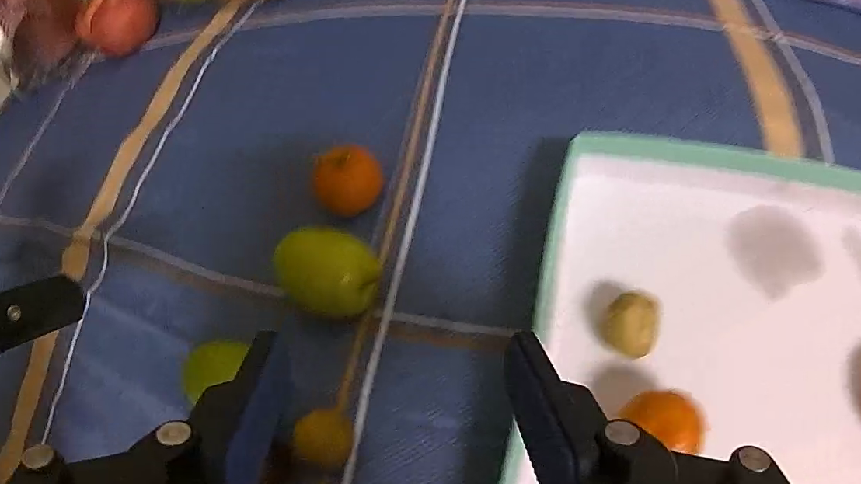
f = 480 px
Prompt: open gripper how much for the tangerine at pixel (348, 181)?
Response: 3.6 centimetres

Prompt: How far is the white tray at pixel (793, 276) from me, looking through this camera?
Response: 16.6 centimetres

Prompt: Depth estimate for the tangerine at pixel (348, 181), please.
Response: 23.3 centimetres

